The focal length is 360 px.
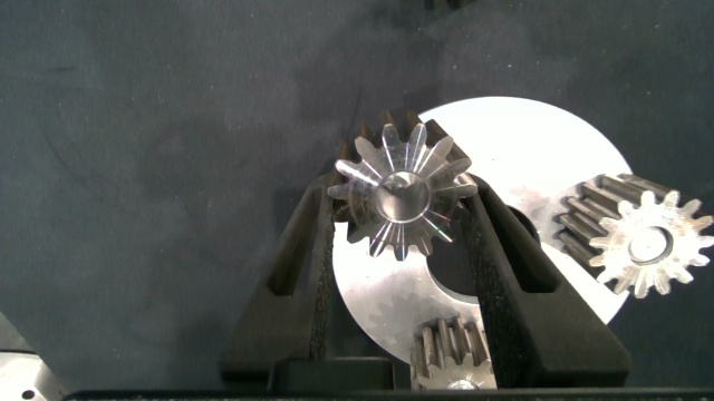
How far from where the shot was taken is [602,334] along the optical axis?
67 millimetres

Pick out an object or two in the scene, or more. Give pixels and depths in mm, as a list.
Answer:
- larger gear [398, 204]: 104 mm

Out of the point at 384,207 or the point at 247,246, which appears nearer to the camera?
the point at 384,207

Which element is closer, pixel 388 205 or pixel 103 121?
pixel 388 205

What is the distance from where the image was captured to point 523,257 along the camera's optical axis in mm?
86

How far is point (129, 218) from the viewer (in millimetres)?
179

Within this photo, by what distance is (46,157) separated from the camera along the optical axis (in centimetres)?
17.3

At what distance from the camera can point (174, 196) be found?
0.569ft

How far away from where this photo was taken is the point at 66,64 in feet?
0.52

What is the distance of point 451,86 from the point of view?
5.87 inches

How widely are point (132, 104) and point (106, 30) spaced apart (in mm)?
31

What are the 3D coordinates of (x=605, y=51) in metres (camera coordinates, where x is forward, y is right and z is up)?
(0.141, 0.095, 0.059)

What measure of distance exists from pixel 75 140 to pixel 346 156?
0.480ft

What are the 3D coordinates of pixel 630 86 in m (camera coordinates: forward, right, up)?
(0.144, 0.107, 0.046)

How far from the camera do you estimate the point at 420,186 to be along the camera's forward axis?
10.2 cm

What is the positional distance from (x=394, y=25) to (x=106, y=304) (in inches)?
8.05

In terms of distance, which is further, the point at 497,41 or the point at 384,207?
the point at 497,41

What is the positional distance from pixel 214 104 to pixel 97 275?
116 mm
